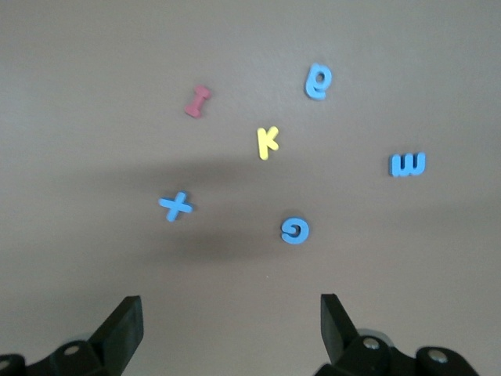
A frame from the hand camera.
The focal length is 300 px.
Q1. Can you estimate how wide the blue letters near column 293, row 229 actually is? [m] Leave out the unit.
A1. 0.031

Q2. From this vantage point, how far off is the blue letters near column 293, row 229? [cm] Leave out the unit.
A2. 35.0

